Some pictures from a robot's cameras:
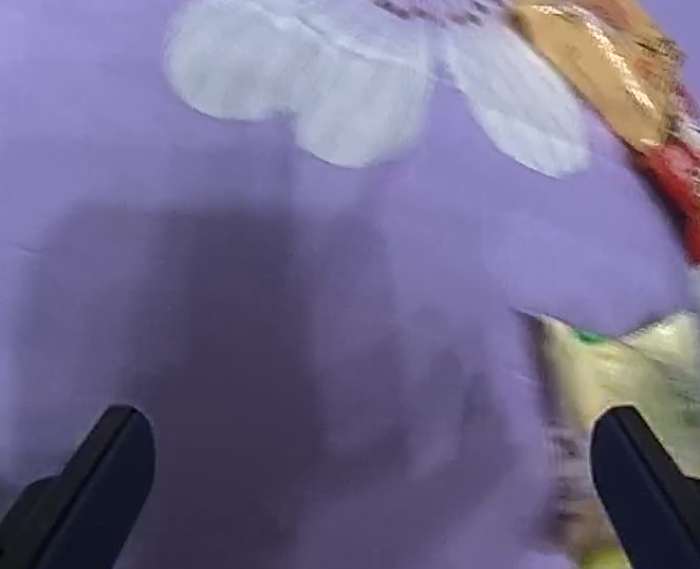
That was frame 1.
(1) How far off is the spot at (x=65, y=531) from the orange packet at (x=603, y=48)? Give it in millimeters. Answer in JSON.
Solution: {"result_mm": 260}
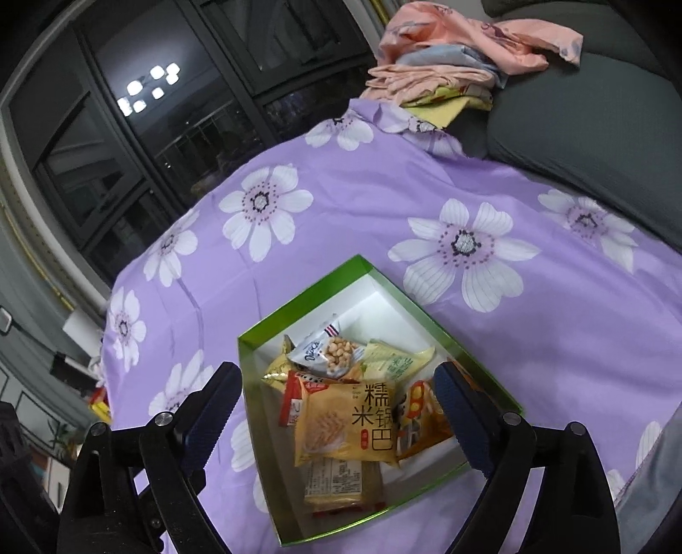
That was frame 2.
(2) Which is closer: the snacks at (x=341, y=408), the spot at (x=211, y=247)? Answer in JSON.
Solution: {"result": "snacks at (x=341, y=408)"}
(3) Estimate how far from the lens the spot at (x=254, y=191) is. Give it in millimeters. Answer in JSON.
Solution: {"result_mm": 588}
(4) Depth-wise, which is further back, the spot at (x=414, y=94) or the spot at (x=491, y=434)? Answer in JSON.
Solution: {"result": "spot at (x=414, y=94)"}
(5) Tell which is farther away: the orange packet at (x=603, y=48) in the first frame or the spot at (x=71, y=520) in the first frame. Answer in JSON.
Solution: {"result": "orange packet at (x=603, y=48) in the first frame"}
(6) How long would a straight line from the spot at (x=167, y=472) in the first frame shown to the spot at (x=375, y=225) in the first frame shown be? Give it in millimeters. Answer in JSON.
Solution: {"result_mm": 93}
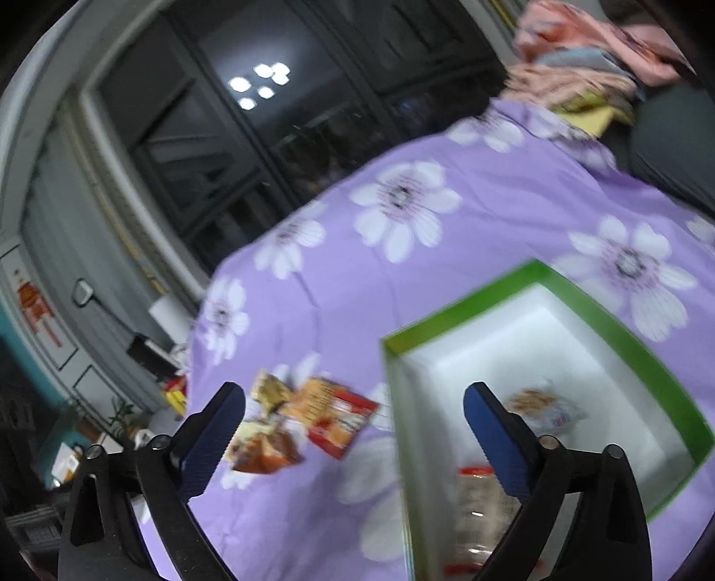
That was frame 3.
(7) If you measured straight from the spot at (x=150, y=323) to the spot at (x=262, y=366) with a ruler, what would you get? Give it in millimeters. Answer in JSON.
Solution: {"result_mm": 1314}
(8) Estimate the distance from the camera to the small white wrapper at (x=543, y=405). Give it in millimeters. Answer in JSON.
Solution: {"result_mm": 160}
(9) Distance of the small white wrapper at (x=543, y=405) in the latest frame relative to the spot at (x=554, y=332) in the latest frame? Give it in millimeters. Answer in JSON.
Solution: {"result_mm": 125}
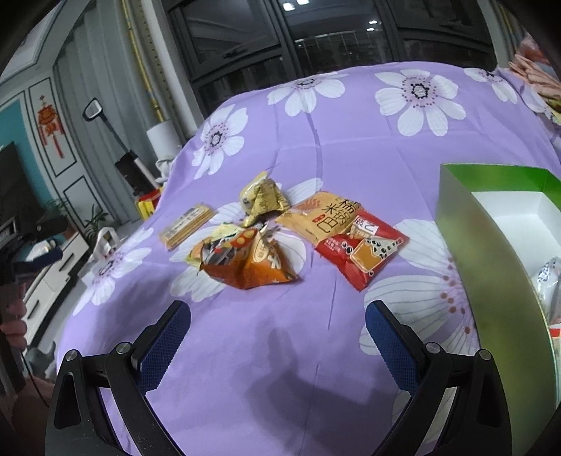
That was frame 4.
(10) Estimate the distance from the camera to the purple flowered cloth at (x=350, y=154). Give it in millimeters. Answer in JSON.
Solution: {"result_mm": 391}
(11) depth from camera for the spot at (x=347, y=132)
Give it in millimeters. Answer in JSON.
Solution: {"result_mm": 430}
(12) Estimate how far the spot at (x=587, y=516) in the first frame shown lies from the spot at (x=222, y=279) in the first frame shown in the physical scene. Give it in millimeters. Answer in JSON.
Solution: {"result_mm": 125}
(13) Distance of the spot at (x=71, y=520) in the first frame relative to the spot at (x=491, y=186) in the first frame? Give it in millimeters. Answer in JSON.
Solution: {"result_mm": 177}
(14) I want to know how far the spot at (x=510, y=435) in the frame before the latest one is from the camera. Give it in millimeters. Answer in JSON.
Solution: {"result_mm": 69}
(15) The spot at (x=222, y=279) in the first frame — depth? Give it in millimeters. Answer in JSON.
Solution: {"result_mm": 163}
